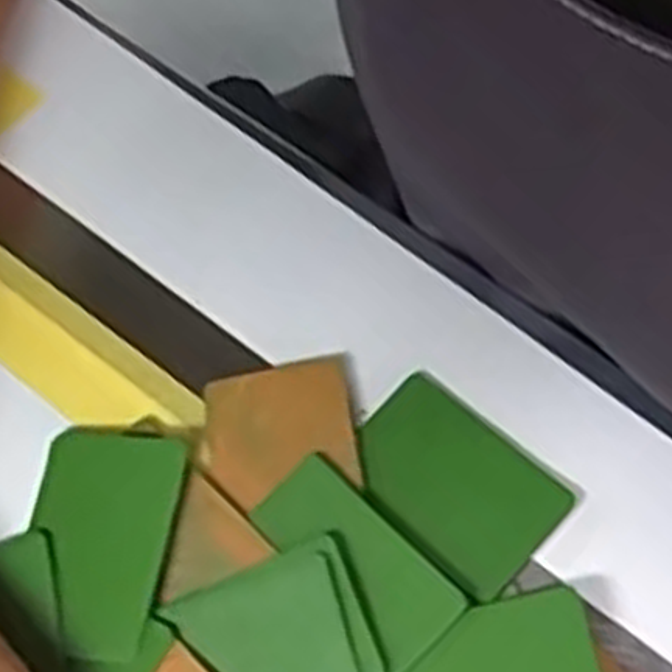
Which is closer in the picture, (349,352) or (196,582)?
(196,582)

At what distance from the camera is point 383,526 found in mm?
281

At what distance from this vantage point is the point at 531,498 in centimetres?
28.8

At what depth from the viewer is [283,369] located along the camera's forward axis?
30.6cm

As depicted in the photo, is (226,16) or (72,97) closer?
(72,97)

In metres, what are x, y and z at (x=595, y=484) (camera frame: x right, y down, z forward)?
(0.062, 0.036, 0.289)

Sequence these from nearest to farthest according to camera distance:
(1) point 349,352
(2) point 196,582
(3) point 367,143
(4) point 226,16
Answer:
(2) point 196,582 → (1) point 349,352 → (3) point 367,143 → (4) point 226,16

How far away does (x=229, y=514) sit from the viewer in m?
0.288

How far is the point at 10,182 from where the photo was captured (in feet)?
1.097

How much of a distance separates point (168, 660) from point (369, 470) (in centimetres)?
6.3

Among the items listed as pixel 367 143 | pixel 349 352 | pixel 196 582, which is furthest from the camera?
pixel 367 143

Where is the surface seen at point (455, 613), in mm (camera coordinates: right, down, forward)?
(26, 61, 269)

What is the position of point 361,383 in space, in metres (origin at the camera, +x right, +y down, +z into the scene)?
(0.007, 0.012, 0.307)

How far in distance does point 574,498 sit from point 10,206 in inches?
6.63

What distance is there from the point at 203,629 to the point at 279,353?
74 millimetres

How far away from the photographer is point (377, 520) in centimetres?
28.2

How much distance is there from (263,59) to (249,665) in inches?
20.44

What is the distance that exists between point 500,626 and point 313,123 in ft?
0.830

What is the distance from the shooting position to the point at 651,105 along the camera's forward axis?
212 millimetres

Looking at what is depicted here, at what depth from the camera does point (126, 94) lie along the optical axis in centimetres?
35.7

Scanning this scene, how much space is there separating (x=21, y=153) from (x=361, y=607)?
16.5 cm

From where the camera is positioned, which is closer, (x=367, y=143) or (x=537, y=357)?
(x=537, y=357)

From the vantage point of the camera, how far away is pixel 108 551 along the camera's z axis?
0.281 metres
